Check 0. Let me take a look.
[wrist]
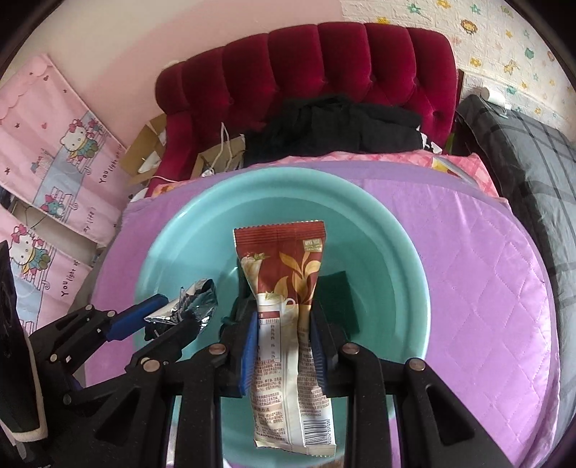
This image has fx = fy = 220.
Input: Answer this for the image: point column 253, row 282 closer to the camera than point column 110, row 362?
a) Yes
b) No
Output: a)
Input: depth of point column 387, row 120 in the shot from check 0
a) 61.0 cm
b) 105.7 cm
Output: a)
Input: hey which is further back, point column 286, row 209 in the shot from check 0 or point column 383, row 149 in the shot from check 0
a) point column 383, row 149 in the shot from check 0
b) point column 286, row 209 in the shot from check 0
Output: a)
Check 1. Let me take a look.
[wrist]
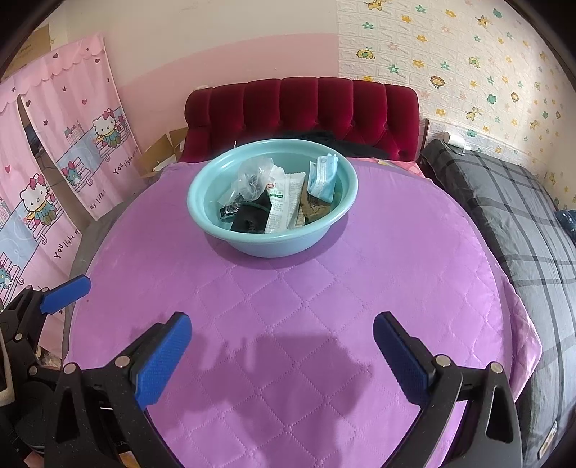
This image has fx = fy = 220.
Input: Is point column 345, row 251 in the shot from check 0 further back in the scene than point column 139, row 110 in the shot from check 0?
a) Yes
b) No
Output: b)
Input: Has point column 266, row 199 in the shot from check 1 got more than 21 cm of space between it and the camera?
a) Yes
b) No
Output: a)
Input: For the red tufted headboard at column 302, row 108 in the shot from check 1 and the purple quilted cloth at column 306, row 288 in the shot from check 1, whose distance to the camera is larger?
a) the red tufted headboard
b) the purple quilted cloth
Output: a)
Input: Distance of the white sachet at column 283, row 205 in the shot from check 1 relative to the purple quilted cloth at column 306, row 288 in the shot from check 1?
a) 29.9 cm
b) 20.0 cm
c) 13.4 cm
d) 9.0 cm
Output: c)
